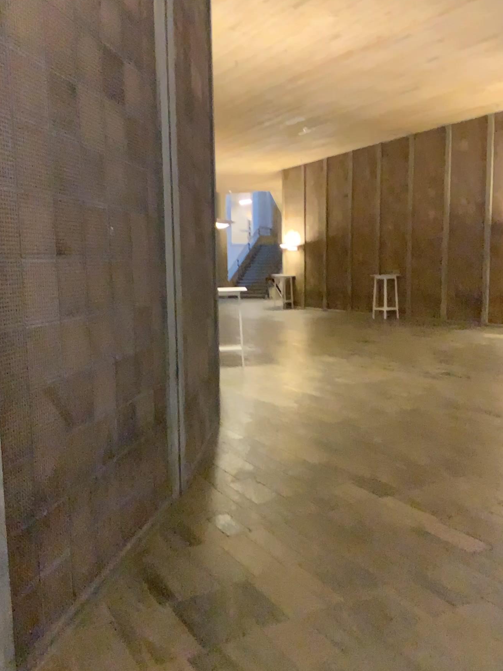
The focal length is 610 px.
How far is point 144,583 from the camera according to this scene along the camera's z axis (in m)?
2.98

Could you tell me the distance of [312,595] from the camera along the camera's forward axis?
285cm

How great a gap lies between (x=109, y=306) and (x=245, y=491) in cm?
182

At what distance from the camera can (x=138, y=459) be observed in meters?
3.41

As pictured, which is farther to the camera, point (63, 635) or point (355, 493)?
point (355, 493)

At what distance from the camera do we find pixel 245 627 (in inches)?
103

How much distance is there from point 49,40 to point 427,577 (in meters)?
2.93

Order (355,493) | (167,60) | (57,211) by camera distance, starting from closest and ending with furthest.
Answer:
(57,211), (167,60), (355,493)

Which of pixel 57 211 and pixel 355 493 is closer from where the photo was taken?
pixel 57 211

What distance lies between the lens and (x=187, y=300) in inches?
167

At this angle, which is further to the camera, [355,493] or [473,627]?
[355,493]

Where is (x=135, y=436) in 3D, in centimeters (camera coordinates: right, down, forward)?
(-63, 55, 336)

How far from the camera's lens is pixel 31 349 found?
233cm

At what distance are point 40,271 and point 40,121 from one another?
0.58 metres

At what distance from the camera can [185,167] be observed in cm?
416

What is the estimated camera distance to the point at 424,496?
13.3 feet

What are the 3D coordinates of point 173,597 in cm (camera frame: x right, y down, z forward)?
(-36, 122, 285)

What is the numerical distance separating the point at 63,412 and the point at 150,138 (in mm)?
1747

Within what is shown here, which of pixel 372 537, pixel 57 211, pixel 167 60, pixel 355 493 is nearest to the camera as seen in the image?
pixel 57 211

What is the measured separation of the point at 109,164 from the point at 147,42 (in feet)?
2.99

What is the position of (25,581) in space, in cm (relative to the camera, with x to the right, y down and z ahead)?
(-86, 94, 233)

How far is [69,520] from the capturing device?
2660mm

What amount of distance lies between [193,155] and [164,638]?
121 inches
